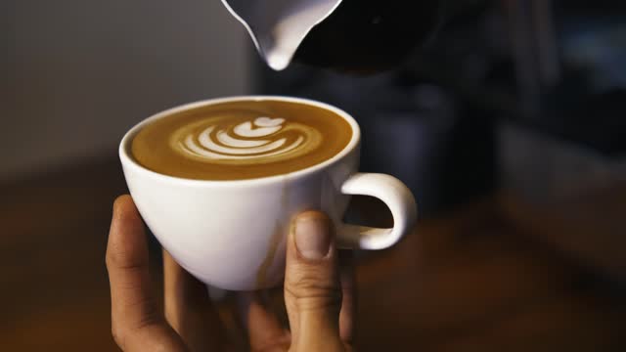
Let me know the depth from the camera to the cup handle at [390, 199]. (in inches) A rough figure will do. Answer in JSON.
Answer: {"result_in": 16}
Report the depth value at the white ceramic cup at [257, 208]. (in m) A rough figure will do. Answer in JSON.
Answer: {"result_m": 0.41}
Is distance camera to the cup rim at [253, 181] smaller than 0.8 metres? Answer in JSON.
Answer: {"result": true}
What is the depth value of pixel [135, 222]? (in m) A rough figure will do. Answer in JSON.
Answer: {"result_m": 0.46}
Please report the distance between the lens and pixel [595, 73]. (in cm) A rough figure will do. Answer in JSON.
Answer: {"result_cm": 61}
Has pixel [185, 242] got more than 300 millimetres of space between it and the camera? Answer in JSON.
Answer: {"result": true}
